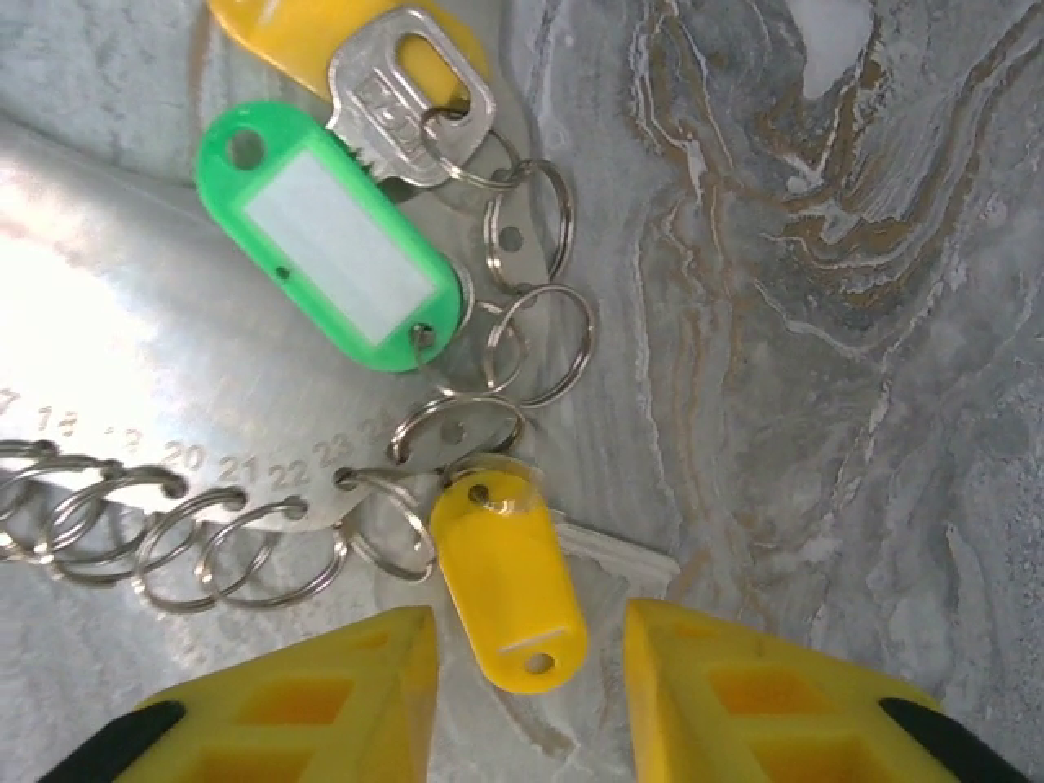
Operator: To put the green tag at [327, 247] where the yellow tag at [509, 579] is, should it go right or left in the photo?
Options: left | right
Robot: right
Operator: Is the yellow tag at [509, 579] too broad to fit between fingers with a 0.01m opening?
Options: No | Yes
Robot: Yes
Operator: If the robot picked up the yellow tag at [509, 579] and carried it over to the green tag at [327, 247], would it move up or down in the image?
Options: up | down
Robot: up
